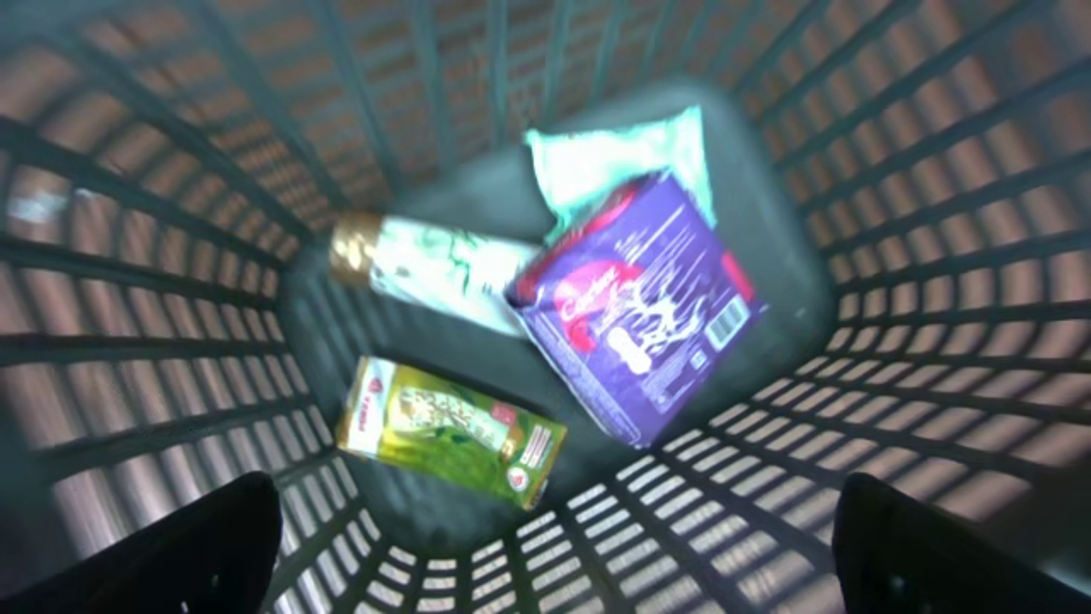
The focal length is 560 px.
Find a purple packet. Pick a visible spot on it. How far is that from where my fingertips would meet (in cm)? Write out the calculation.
Where the fingertips would meet: pixel (542, 504), depth ≈ 9.5 cm
Purple packet: pixel (631, 299), depth ≈ 31.1 cm
Forward = object depth − fingertip depth = 31.1 − 9.5 = 21.6 cm
Right of the fingertips ≈ 4.8 cm
Down from the fingertips ≈ -3.9 cm
Total distance = √(forward² + right² + down²) = √(21.6² + 4.8² + (-3.9)²) = 22.5 cm
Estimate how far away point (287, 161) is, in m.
0.27
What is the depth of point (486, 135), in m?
0.35
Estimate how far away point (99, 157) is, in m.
0.20
